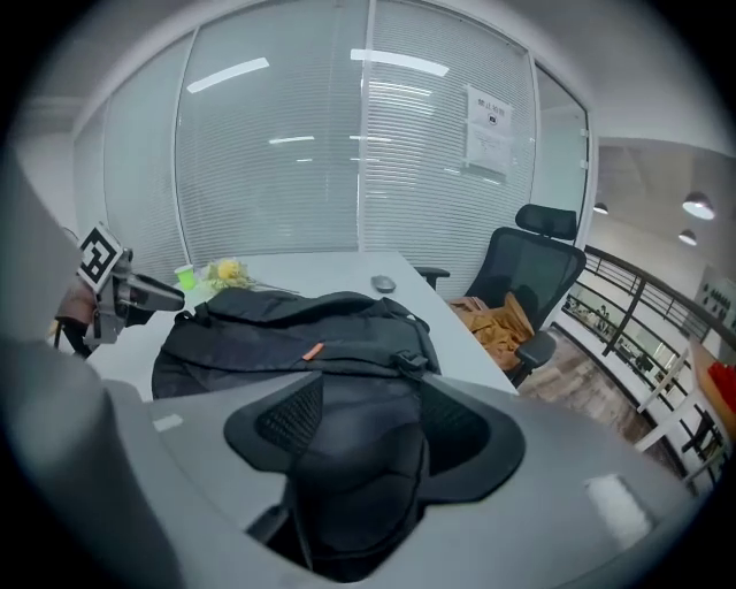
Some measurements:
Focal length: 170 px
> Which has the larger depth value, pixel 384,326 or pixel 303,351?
pixel 384,326
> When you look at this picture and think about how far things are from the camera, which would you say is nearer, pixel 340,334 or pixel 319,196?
pixel 340,334
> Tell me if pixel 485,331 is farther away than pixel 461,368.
yep
